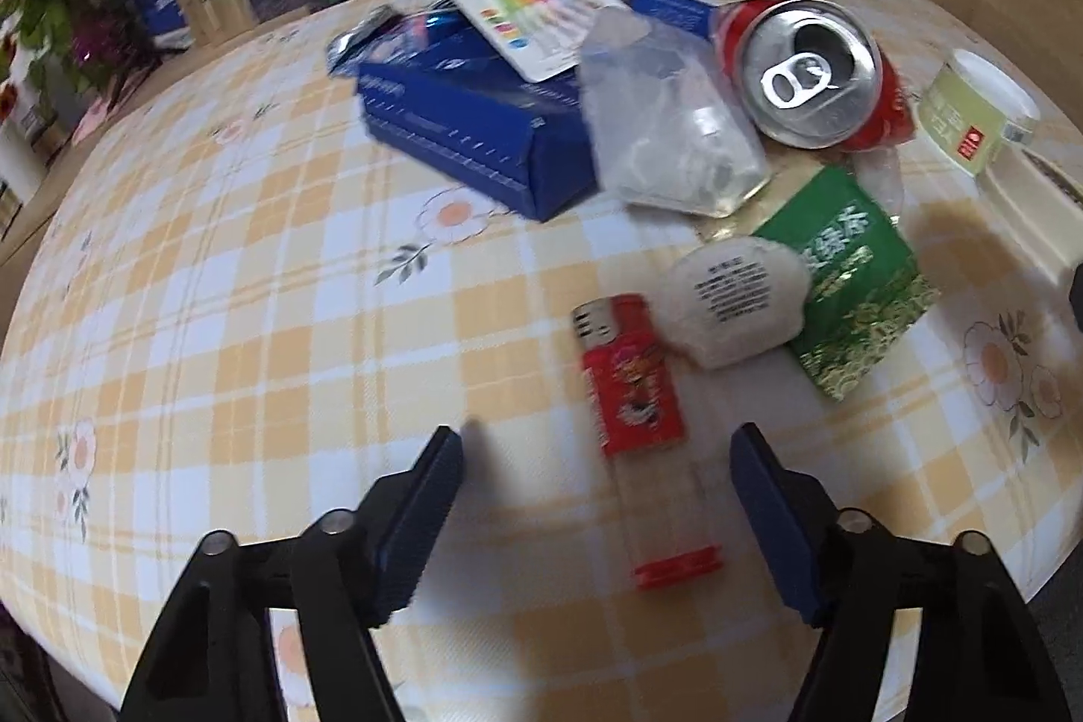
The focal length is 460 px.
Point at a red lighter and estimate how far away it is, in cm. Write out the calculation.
Pixel: (632, 394)
Endpoints: (602, 450), (685, 429)
Size in pixels = sqrt((685 - 602)**2 + (450 - 429)**2) = 86 px
Real size ~ 2.3 cm
Distance = focal length * real size / size in pixels = 460 * 2.3 / 86 = 12.3 cm
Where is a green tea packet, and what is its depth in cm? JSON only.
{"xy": [867, 293], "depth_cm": 12.6}
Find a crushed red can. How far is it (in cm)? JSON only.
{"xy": [814, 80], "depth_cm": 12.8}
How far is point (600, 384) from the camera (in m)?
0.124
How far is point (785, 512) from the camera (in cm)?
7.6
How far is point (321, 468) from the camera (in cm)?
11.8
